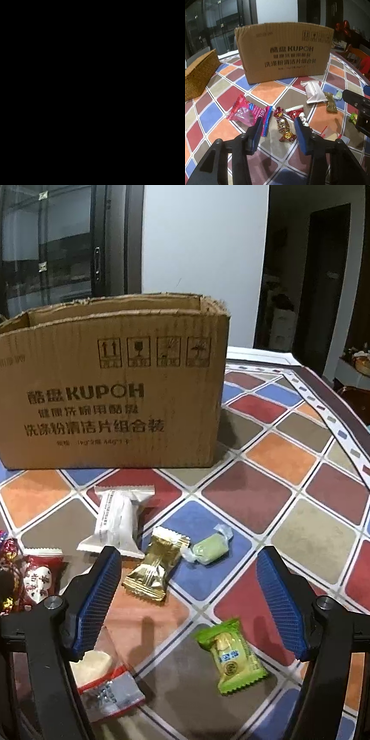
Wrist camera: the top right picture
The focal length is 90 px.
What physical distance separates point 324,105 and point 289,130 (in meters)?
0.10

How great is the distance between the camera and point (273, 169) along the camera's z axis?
0.09 metres

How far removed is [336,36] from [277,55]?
276.4 centimetres

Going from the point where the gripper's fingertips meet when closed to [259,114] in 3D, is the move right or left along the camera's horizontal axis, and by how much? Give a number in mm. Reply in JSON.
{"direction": "left", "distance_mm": 31}

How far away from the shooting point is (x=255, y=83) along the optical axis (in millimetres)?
232

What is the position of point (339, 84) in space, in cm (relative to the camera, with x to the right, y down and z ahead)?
(19.2, -2.8, 21.9)

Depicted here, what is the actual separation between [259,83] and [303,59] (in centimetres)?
13.3

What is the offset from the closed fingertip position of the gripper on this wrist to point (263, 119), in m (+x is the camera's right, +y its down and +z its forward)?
(-0.026, 0.005, 0.016)

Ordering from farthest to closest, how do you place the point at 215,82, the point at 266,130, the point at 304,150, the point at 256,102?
the point at 215,82, the point at 256,102, the point at 266,130, the point at 304,150

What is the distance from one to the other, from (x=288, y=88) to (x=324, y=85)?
0.11 metres

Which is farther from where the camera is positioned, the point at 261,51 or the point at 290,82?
the point at 290,82

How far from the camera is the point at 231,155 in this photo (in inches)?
4.19

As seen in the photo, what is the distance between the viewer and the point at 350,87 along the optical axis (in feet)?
0.68

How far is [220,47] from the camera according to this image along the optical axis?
116.4 cm

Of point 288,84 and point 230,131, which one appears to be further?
point 288,84

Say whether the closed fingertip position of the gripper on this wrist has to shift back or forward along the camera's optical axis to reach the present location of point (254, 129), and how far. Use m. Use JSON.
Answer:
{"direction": "back", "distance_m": 0.041}

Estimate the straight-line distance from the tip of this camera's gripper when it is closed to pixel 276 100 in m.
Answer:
0.07

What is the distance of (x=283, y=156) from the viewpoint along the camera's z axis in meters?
0.11

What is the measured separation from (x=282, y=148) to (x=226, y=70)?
0.35m

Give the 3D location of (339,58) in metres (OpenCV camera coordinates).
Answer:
(0.335, -0.189, 0.362)

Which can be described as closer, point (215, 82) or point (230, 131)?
point (230, 131)

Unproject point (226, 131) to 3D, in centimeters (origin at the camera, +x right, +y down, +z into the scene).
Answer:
(-10.2, 7.6, 13.9)

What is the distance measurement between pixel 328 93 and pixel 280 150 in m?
0.17

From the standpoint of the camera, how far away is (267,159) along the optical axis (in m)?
0.11

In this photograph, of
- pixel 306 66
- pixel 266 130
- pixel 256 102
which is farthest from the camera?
pixel 306 66

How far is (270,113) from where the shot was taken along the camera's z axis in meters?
0.15

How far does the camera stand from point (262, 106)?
179mm
